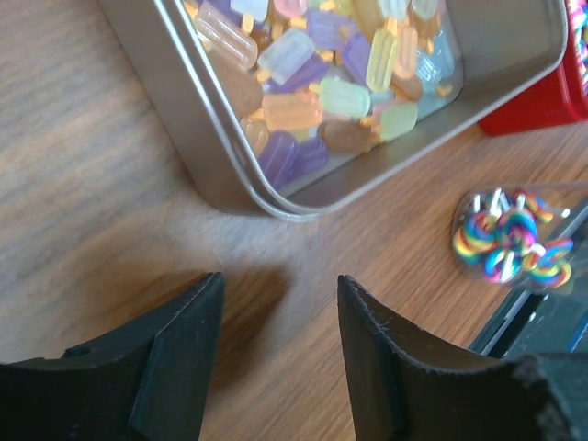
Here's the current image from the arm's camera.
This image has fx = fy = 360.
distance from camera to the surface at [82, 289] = 12.7cm
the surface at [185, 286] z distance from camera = 14.6cm
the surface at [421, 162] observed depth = 21.2cm
